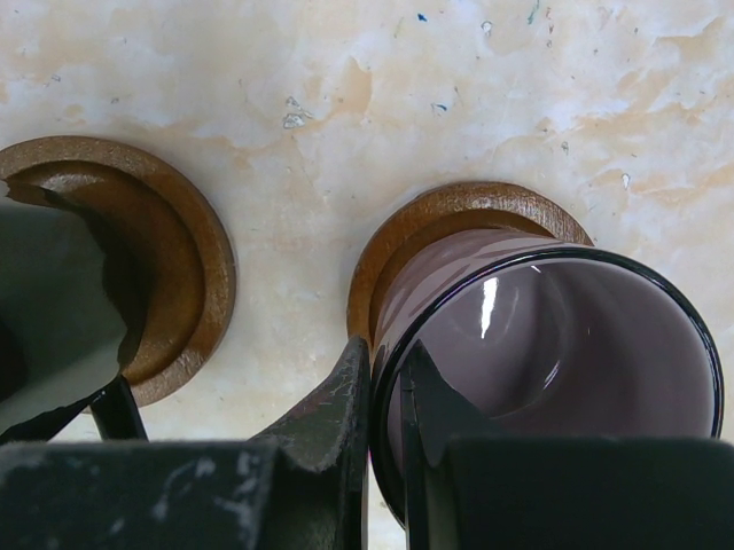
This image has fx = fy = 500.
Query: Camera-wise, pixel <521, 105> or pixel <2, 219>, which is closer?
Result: pixel <2, 219>
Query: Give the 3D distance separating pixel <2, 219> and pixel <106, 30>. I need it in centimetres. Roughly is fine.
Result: 10 centimetres
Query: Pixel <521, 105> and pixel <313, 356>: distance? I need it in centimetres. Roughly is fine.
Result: 13 centimetres
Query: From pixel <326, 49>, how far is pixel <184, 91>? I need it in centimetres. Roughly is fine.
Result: 6 centimetres
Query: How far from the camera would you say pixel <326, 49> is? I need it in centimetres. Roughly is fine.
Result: 19 centimetres
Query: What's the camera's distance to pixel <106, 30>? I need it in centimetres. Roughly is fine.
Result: 19 centimetres
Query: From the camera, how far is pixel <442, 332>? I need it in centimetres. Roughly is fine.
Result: 19 centimetres
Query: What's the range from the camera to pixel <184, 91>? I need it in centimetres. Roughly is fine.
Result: 20 centimetres
